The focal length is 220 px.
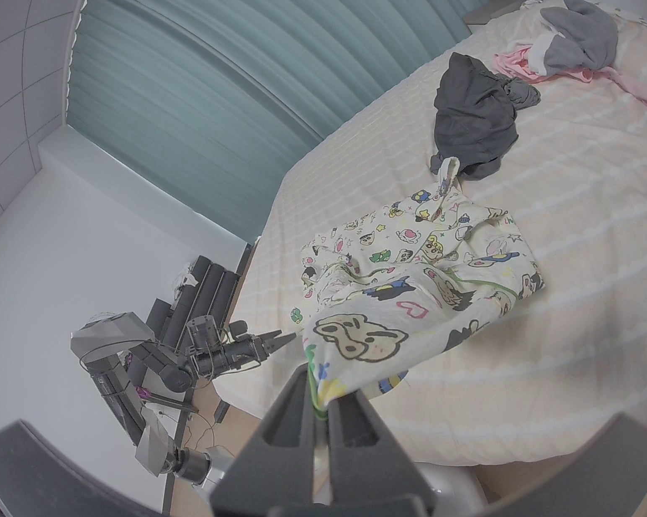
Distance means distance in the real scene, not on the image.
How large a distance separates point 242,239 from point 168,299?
120.9 centimetres

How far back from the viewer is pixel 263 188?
6.703 feet

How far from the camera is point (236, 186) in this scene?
2049 millimetres

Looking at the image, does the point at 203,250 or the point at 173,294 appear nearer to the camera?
the point at 173,294

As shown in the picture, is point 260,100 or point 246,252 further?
point 246,252

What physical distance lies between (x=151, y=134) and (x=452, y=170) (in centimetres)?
244.5

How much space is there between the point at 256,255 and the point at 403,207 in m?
0.866

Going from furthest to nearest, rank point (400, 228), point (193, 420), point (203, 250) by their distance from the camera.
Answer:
point (203, 250), point (193, 420), point (400, 228)

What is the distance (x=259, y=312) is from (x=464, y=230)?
70.1cm

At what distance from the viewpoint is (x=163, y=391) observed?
1691mm

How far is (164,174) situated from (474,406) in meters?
2.803

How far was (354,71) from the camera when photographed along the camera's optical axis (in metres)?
1.124

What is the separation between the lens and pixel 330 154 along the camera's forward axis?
3.598 feet

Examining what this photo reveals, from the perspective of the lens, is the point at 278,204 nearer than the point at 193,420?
Yes

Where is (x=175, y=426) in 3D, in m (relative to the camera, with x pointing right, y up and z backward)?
(-1.538, -1.803, -1.641)

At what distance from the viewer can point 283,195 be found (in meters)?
1.313

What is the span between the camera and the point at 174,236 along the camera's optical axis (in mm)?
2108

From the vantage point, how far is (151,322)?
1655 millimetres

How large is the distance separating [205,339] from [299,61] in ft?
5.297

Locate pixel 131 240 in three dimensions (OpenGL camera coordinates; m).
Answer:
(-2.001, 0.172, -1.769)

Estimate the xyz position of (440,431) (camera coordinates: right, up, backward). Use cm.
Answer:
(16.5, -24.2, -23.2)

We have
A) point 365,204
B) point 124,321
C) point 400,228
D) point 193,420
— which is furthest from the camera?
point 193,420

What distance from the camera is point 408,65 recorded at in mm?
1045
